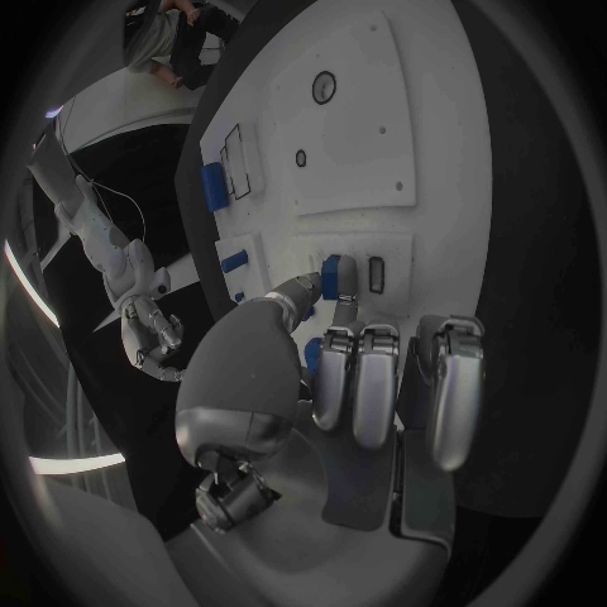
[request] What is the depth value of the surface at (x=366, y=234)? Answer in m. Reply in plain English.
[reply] Along the camera's viewing axis, the surface at (x=366, y=234) is 0.113 m out.
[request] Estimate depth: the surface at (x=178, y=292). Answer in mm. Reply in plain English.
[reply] The surface at (x=178, y=292) has a depth from the camera of 1263 mm.
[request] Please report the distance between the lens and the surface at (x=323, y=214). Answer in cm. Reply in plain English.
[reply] Relative to the camera, the surface at (x=323, y=214) sits at a depth of 13.8 cm.
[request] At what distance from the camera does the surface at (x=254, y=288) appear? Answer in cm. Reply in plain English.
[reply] Relative to the camera, the surface at (x=254, y=288) sits at a depth of 24.7 cm.
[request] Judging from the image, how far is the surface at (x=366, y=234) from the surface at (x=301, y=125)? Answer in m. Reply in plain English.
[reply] Going straight from the surface at (x=366, y=234) to the surface at (x=301, y=125) covers 0.087 m.
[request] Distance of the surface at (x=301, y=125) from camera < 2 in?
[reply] no
